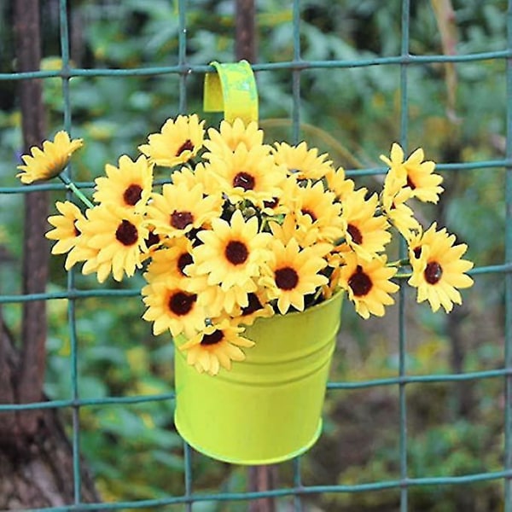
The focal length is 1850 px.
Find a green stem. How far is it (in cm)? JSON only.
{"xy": [75, 190], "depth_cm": 111.5}
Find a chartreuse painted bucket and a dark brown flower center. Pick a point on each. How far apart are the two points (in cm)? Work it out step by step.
Chartreuse painted bucket: pixel (262, 390), depth ≈ 111.7 cm
Dark brown flower center: pixel (360, 282), depth ≈ 109.4 cm
Gap in the image plane ≈ 8.7 cm
Depth gap = 111.7 − 109.4 = 2.3 cm
Distance = √(gap in the image plane² + depth gap²) = √(8.7² + 2.3²) = 9.0 cm
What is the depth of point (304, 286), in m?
1.063
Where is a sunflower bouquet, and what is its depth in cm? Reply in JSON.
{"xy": [247, 230], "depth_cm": 104.7}
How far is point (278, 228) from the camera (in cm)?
107.7
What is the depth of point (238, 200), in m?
1.060
